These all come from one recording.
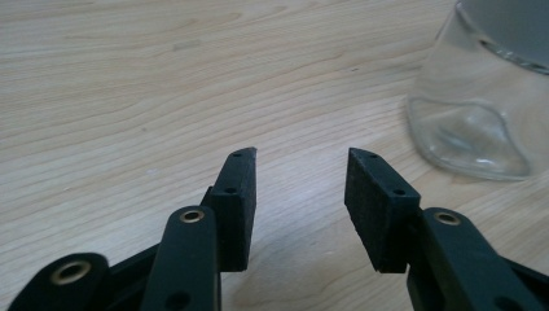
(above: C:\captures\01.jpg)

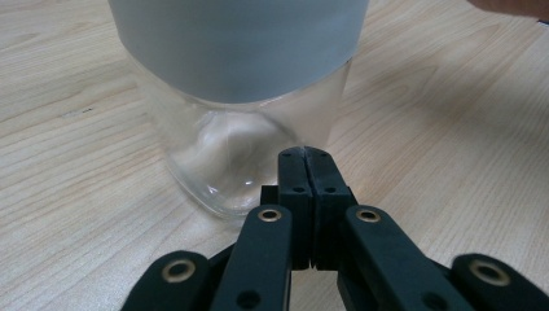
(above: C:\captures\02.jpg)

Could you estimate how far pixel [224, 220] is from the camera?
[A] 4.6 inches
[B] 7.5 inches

B

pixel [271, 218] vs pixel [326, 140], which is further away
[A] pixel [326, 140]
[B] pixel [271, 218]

A

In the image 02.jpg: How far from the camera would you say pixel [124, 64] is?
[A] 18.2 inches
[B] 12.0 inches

B

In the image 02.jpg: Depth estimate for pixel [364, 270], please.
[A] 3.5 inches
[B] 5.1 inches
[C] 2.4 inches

C

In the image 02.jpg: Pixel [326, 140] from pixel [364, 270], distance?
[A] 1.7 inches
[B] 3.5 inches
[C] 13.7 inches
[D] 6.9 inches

D

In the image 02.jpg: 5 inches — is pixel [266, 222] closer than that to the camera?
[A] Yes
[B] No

A

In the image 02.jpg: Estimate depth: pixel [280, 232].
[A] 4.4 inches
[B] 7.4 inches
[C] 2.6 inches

C

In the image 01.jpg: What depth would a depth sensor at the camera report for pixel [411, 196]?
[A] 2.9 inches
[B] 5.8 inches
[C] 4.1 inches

A

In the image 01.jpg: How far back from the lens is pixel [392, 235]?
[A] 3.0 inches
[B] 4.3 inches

A

